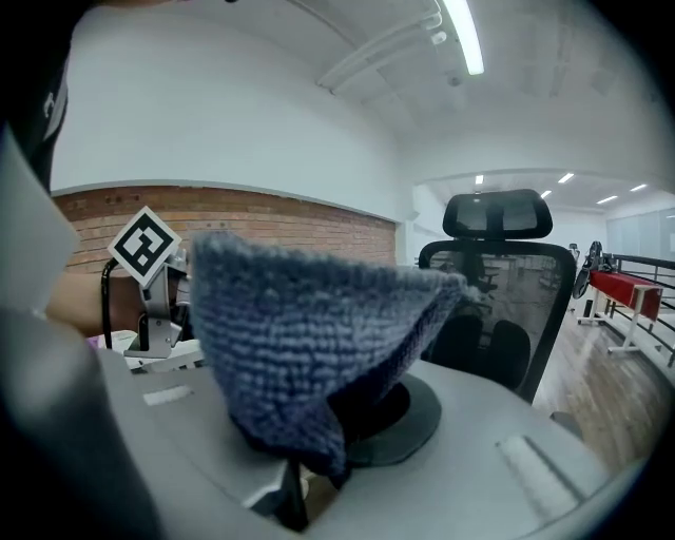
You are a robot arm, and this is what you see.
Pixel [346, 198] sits 152.8 cm from the camera.
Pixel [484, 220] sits 39.6 cm from the camera.
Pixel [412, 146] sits 217.7 cm from the camera.
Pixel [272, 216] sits 112.5 cm from the camera.
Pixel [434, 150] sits 197.6 cm from the camera.
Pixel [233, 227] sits 93.0 cm from the camera.
